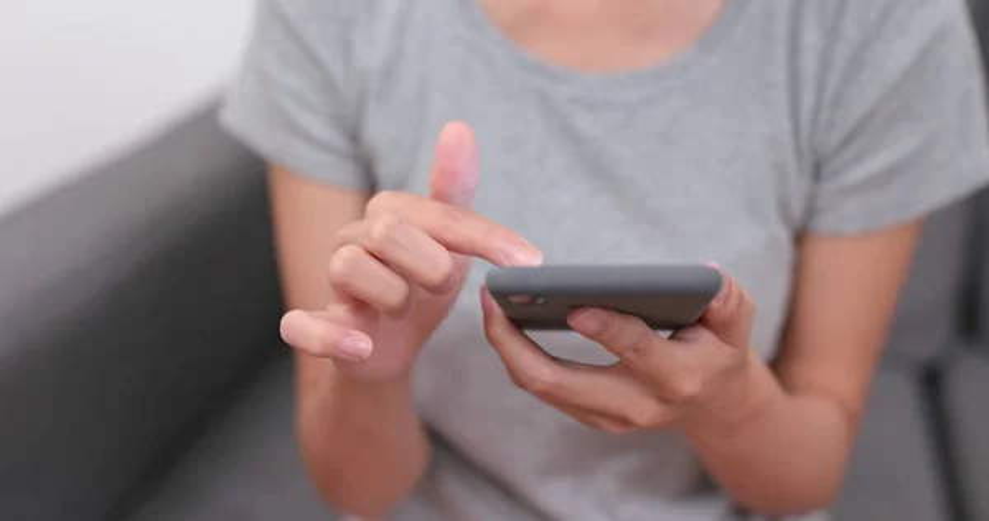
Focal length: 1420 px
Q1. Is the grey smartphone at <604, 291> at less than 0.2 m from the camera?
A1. Nope.

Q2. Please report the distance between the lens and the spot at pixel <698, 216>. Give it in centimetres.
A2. 60 cm.

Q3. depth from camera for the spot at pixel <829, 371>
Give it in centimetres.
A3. 65 cm.

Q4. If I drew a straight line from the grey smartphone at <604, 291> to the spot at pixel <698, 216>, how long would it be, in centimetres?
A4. 16 cm.

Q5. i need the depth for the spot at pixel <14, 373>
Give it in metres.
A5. 0.64 m.

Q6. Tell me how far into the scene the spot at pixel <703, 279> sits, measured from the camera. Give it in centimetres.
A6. 46 cm.

